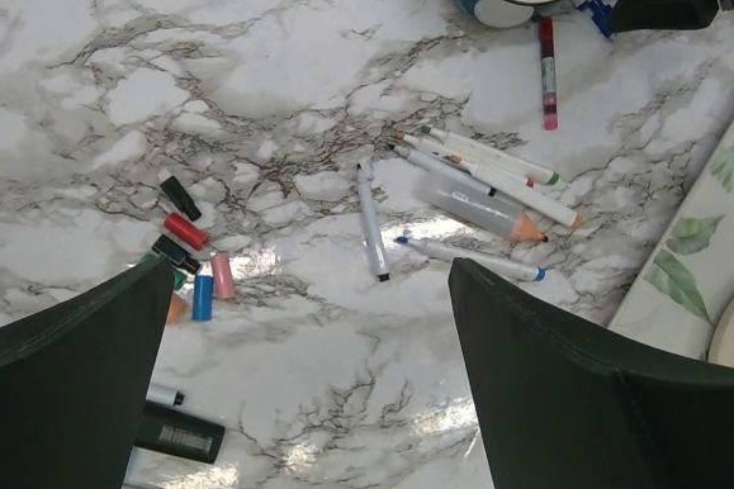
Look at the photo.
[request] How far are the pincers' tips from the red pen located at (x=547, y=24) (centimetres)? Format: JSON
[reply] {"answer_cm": 35.7}
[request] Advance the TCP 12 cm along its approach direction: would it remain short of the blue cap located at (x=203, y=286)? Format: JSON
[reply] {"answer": false}
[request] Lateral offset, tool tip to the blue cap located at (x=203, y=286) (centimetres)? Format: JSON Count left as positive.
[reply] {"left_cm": 8.0}
